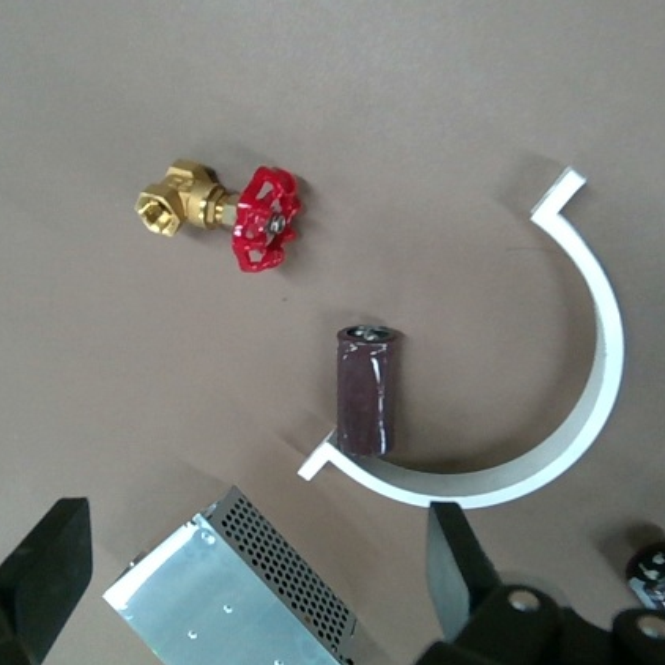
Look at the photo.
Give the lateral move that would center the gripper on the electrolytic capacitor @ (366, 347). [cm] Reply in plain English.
The lateral move that lines the hand up with the electrolytic capacitor @ (366, 347) is 4.4cm right.
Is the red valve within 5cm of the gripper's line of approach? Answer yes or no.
No
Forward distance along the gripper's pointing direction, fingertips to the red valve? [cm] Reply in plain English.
The axial distance from the jaws to the red valve is 12.1cm.
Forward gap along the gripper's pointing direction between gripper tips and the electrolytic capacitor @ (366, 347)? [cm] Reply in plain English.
Moving straight along its axis, the tool tip reaches the level of the electrolytic capacitor @ (366, 347) after 13.5cm.
